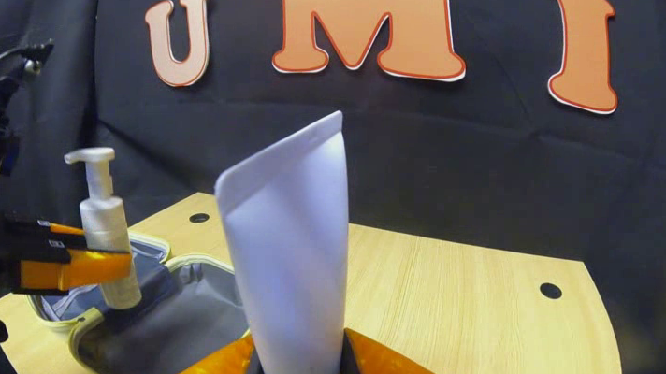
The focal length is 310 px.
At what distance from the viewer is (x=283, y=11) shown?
50.6 cm

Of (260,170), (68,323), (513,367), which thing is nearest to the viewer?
(260,170)

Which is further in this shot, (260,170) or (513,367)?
(513,367)

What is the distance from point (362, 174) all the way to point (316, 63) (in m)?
0.276

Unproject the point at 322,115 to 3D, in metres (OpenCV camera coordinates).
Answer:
(-0.020, -0.165, 0.596)

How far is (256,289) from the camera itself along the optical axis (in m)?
0.080

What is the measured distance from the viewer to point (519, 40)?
38.4 cm

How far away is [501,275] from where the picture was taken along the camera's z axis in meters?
0.532

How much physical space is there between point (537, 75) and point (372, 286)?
20.74 inches

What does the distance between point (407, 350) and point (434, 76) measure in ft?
1.651

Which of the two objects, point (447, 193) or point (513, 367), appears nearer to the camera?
point (513, 367)

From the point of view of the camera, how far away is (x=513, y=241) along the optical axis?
58.1cm

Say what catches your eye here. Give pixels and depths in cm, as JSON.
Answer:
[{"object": "wooden table", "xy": [472, 318], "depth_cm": 42.9}, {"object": "white tube", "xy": [290, 262], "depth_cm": 8.0}, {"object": "suitcase", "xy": [164, 318], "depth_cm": 38.1}]

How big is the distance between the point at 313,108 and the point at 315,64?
0.348 ft

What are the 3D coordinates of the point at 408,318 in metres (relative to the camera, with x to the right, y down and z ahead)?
(0.128, 0.239, 0.439)

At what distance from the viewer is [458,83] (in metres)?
0.469

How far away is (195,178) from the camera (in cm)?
82.4

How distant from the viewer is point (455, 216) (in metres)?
0.607
